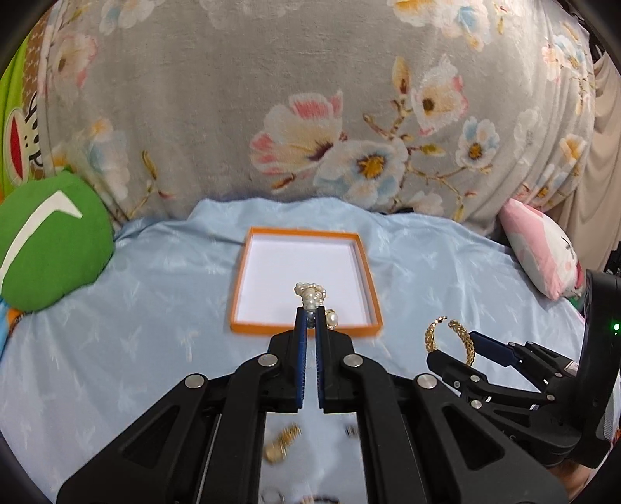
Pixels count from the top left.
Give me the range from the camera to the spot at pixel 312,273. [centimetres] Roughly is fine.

Roughly 41 centimetres.

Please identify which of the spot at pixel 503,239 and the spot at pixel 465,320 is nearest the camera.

Pretty sure it's the spot at pixel 465,320.

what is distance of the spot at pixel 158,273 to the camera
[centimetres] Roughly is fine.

Maybe 36 centimetres.

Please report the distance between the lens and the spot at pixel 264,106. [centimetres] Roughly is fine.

36 centimetres.

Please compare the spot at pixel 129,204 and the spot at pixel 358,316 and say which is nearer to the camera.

It looks like the spot at pixel 358,316 is nearer.

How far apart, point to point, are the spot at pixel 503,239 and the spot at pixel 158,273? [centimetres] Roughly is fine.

Estimated: 96 centimetres.

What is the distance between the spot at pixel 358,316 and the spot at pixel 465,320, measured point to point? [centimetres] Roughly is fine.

Straight line: 20 centimetres.

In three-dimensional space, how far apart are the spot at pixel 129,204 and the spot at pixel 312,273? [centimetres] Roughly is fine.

That's roughly 44 centimetres.

